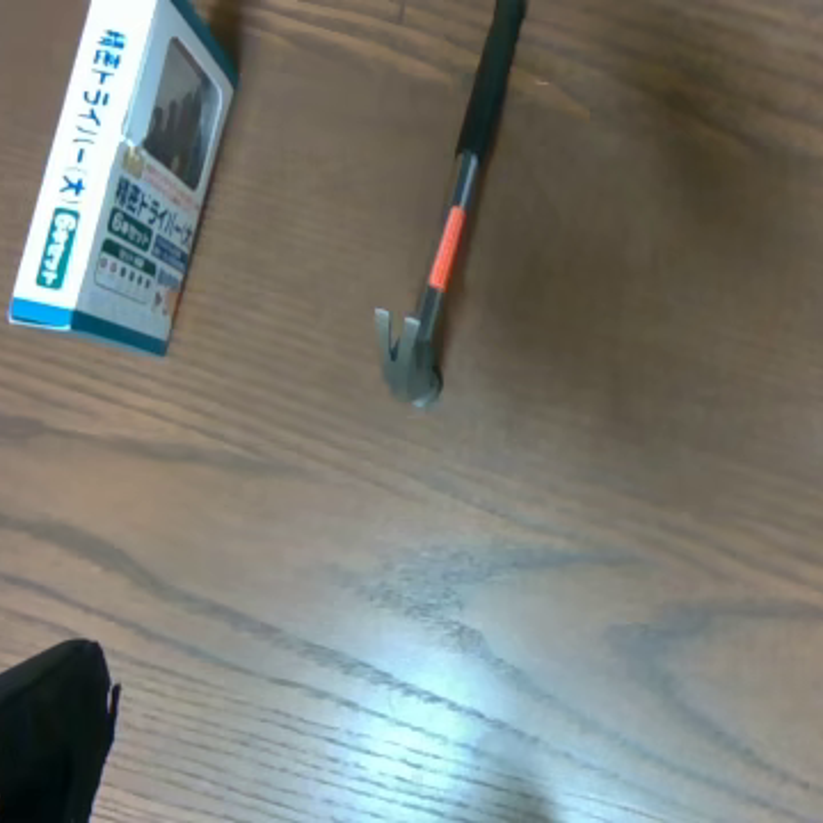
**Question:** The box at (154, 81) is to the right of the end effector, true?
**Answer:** No

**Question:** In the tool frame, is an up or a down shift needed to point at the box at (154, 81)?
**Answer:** Up

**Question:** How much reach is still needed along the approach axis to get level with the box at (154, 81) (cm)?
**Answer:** 21.7 centimetres

